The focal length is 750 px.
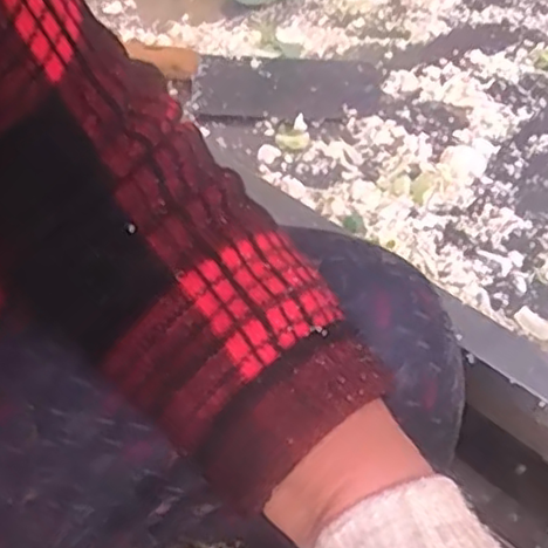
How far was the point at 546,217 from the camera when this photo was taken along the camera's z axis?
617 mm

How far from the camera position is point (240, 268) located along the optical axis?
332mm

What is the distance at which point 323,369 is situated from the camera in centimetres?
30.8

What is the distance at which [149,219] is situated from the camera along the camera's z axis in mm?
336

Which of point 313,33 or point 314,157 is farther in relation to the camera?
point 313,33

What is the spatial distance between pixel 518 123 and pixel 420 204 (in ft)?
0.522

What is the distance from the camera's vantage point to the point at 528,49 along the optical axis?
0.788 meters

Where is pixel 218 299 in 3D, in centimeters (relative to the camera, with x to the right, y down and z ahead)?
(-2.4, 1.1, 32.4)

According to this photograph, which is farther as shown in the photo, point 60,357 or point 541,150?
point 541,150

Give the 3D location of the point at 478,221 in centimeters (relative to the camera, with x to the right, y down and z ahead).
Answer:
(16.6, -4.3, 61.1)

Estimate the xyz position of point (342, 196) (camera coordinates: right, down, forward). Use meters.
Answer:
(0.056, -0.064, 0.616)

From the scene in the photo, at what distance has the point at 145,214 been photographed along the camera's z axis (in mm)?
337

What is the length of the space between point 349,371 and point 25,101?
0.165 meters

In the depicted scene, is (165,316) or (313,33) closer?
(165,316)

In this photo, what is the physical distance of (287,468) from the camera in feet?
0.973

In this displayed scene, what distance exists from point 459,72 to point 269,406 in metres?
0.553

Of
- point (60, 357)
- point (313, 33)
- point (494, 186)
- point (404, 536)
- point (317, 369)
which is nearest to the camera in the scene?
point (404, 536)

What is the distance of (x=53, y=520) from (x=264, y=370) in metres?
0.170

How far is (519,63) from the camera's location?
77.0cm

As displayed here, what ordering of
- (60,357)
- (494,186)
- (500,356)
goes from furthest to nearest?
1. (494,186)
2. (500,356)
3. (60,357)

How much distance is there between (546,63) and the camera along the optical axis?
766 millimetres

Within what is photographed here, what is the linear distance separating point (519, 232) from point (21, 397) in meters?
0.406

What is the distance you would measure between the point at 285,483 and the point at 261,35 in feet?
1.851
